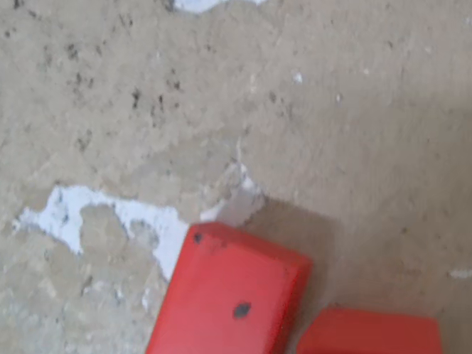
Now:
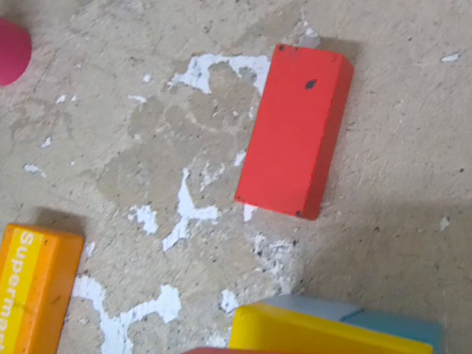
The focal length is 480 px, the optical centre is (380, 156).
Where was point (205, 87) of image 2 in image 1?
[74, 242]
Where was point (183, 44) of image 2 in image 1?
[40, 161]
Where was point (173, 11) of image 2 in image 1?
[28, 99]
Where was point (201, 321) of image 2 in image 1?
out of view
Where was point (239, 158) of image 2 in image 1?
out of view
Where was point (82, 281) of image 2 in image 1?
out of view
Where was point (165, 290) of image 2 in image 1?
out of view
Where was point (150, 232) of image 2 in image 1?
out of view
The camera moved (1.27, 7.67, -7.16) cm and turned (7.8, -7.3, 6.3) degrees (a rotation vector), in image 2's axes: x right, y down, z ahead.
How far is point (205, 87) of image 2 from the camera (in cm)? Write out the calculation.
Match in image 1: (74, 242)
Lens distortion: small, but non-square pixels can throw off triangulation
Depth by eye ≈ 20.8 cm
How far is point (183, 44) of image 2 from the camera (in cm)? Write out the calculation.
Match in image 1: (40, 161)
Lens distortion: small, but non-square pixels can throw off triangulation
Depth by eye ≈ 21.5 cm
